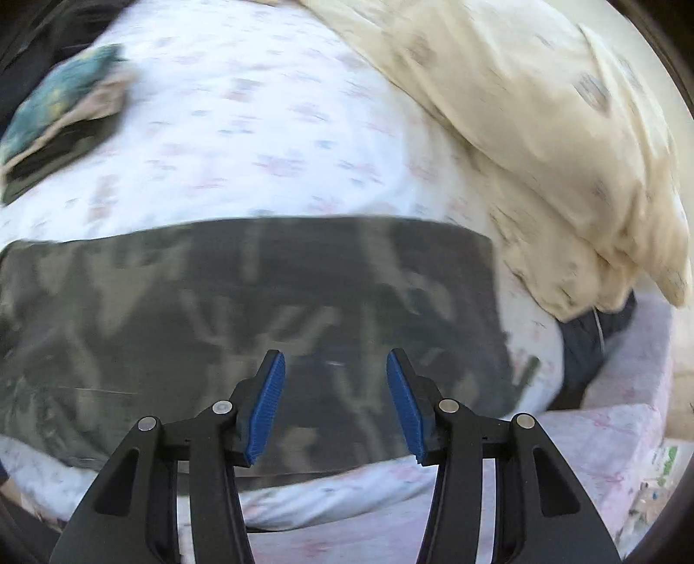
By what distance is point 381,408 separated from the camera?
240 mm

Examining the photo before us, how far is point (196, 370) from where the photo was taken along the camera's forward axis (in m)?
0.223

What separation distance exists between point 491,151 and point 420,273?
0.672 ft

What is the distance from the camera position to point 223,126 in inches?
11.48

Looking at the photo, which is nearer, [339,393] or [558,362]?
[339,393]

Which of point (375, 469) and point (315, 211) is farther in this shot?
point (315, 211)

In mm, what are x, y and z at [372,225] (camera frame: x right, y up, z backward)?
(41, 70, -288)

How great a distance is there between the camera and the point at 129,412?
19.4 cm

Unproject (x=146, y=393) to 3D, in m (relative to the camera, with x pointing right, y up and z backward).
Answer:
(-0.190, -0.106, -0.203)

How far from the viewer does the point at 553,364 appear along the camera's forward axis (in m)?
0.306

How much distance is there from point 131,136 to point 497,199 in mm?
565

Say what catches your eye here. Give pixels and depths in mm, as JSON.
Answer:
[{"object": "bed", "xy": [242, 130], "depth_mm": 295}]

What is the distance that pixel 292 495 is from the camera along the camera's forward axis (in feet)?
0.669

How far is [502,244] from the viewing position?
1.119 ft

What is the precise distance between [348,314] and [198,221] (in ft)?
0.605

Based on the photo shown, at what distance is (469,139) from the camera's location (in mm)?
303

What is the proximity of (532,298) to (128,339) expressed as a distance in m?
0.532
